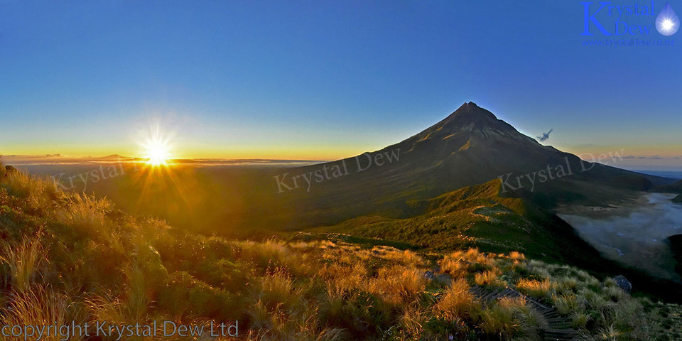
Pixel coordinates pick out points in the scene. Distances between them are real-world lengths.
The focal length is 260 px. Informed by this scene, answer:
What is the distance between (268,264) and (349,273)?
252 centimetres

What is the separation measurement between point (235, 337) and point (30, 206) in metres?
6.45

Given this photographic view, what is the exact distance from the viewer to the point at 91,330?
320 centimetres

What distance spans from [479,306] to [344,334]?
2707mm

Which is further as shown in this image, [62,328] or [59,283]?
[59,283]

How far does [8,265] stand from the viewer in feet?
12.6

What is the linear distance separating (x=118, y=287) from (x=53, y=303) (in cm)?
108

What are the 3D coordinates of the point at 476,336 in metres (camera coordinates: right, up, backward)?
(2.32, -2.84, -4.52)

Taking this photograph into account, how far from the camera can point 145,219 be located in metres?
9.87

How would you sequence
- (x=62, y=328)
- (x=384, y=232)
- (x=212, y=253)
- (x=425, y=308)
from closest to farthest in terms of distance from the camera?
1. (x=62, y=328)
2. (x=425, y=308)
3. (x=212, y=253)
4. (x=384, y=232)

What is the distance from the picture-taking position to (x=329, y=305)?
16.7 ft

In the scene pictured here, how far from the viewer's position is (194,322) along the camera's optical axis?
13.0 ft

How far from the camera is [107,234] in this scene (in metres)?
5.65

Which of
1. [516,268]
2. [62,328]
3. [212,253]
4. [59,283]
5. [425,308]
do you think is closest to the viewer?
[62,328]

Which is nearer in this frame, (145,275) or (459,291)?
(145,275)

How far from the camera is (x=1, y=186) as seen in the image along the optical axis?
7129mm

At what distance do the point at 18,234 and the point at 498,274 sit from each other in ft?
48.2

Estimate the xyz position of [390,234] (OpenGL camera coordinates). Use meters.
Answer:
(9.30, -12.11, -49.72)

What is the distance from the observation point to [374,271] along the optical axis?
1040 centimetres

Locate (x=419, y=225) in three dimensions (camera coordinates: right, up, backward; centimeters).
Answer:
(1350, -947, -4538)

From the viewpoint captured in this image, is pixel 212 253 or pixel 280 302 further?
pixel 212 253

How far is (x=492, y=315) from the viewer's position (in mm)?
4789

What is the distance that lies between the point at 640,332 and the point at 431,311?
4293mm
